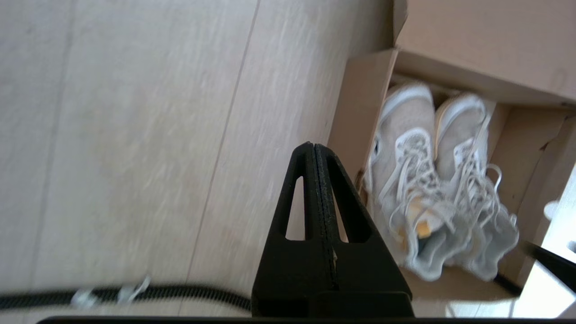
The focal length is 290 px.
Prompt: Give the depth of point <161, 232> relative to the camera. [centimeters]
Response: About 41.6 cm.

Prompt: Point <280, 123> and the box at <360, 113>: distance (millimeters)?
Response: It comes to 120 mm.

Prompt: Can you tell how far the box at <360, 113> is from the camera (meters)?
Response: 0.353 m.

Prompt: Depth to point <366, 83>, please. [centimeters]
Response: That's 35.2 cm.

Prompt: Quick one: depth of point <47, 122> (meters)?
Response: About 0.357 m from the camera.

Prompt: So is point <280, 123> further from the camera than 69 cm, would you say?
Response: no

